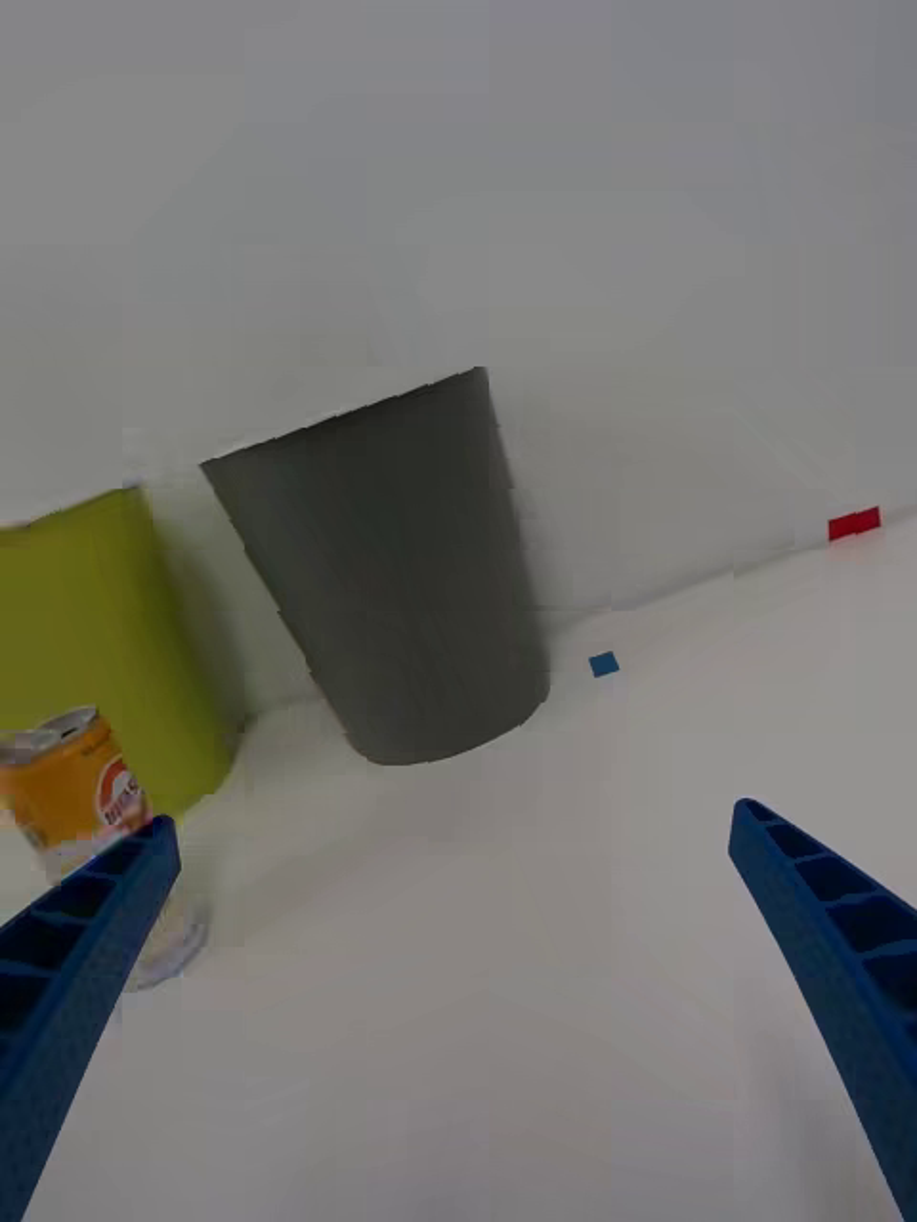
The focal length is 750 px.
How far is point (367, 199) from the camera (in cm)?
54.4
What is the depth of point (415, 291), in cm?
56.7
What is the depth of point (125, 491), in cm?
50.9
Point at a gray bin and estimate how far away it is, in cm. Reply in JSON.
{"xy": [394, 575], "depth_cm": 44.6}
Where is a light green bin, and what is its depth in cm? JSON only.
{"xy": [86, 638], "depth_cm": 48.3}
